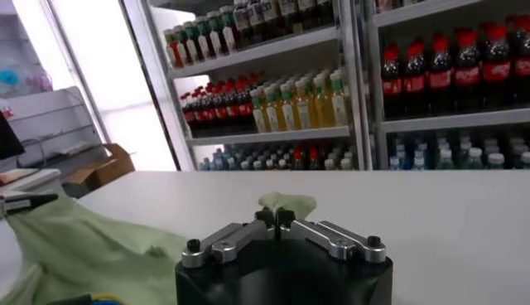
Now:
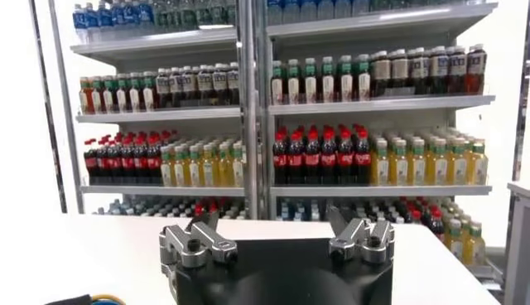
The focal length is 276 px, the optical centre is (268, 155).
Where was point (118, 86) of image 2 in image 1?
[198, 32]
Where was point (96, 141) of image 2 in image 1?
[190, 94]
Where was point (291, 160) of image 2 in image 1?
[409, 84]
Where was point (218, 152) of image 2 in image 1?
[312, 88]
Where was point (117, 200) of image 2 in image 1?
[219, 149]
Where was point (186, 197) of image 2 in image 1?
[284, 142]
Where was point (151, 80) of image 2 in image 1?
[228, 17]
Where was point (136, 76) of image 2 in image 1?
[213, 16]
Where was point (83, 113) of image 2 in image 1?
[174, 69]
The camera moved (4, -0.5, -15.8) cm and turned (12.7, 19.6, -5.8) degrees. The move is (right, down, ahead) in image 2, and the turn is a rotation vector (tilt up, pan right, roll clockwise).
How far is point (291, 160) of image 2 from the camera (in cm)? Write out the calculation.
In image 1: (409, 84)
Lens distortion: small
Corrected for the turn = (409, 84) rotated by (-12.7, -19.6, 5.8) degrees = (305, 159)
Parallax in x = 305 - 291 = 14 px
Pixels from centre = 305 - 268 = 37 px
Depth = (focal length × move right - pixels from centre × move ahead) / parallax = (276 × 4 - 37 × (-15.8)) / 14 = (1104 - (-584.6)) / 14 = 1688.6 / 14 = 120.6 cm
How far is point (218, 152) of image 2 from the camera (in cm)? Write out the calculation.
In image 1: (312, 88)
Lens distortion: small
Corrected for the turn = (312, 88) rotated by (-12.7, -19.6, 5.8) degrees = (220, 151)
Parallax in x = 220 - 218 = 2 px, too small to triangulate
Depth by eye ≈ 131.3 cm
